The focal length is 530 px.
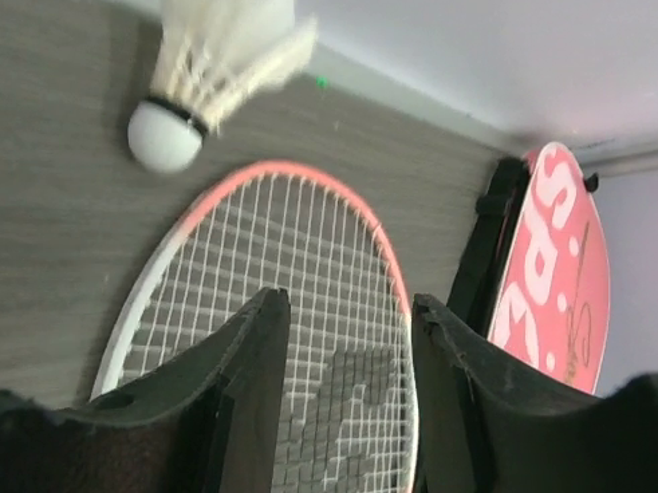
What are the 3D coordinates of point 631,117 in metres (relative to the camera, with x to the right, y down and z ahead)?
(0.287, -0.123, 0.478)

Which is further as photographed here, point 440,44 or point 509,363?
point 440,44

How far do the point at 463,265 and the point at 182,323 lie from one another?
0.241m

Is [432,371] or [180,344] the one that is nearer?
[432,371]

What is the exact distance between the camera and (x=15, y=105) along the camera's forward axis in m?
0.183

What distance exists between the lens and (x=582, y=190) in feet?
1.871

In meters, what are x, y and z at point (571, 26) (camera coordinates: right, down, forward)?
(0.144, -0.131, 0.302)

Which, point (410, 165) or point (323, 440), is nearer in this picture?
point (323, 440)

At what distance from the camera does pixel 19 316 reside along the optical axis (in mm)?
177

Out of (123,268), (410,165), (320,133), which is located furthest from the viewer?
(410,165)

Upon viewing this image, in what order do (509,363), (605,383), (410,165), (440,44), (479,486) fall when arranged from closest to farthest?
1. (479,486)
2. (509,363)
3. (440,44)
4. (410,165)
5. (605,383)

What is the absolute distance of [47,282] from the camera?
184 millimetres

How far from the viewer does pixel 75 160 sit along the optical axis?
196 millimetres

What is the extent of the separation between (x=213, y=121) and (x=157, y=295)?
7.5 cm

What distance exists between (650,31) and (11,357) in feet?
1.216

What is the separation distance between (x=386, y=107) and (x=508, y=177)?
15.7 centimetres

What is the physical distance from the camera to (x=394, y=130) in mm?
350

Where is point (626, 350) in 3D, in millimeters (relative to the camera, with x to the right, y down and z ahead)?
(359, 126, 612)

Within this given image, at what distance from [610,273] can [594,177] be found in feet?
0.431

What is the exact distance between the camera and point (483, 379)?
8.3cm

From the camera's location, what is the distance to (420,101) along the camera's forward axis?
14.96 inches

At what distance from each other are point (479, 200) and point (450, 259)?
71 mm

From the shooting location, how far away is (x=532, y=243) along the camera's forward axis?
474 millimetres
